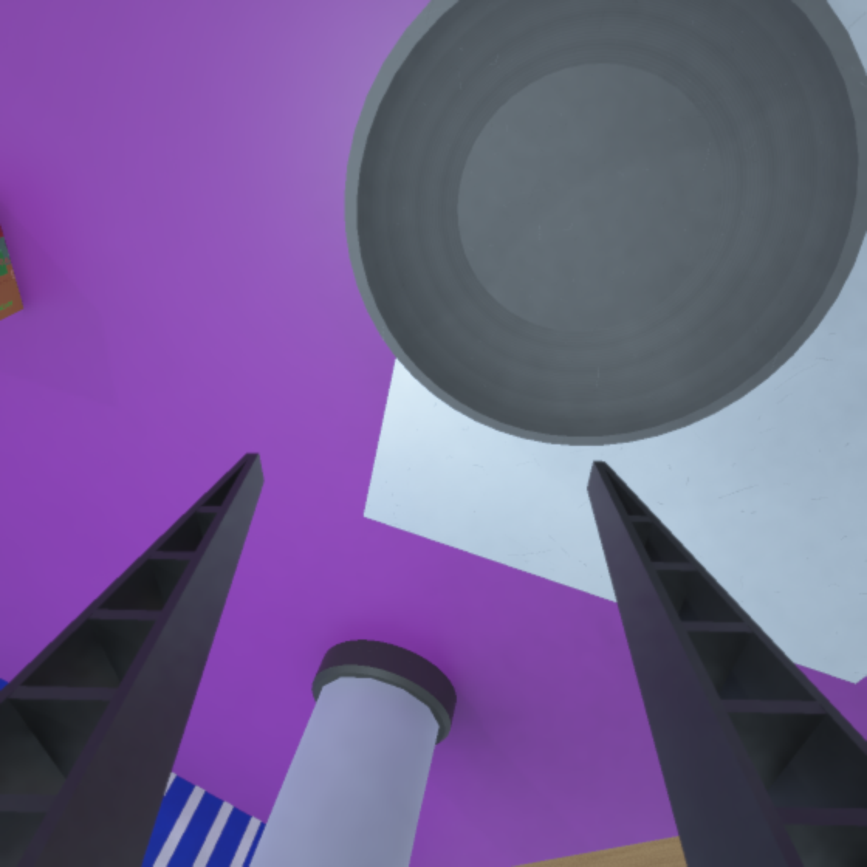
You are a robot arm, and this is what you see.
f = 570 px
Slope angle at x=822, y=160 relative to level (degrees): 61 degrees
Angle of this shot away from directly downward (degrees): 38 degrees
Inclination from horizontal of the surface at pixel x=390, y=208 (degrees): 55 degrees
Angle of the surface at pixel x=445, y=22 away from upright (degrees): 14 degrees
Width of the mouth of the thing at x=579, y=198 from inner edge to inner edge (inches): 4.8 in
